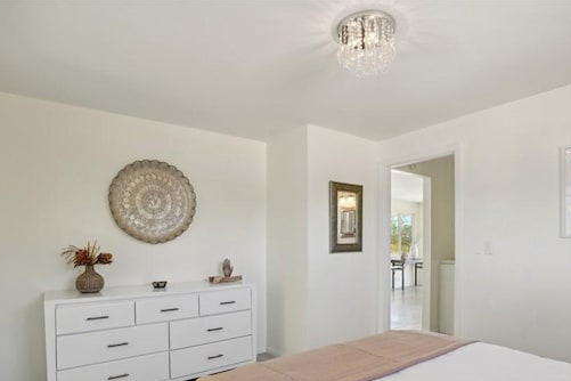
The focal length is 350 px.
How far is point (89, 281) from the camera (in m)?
2.64
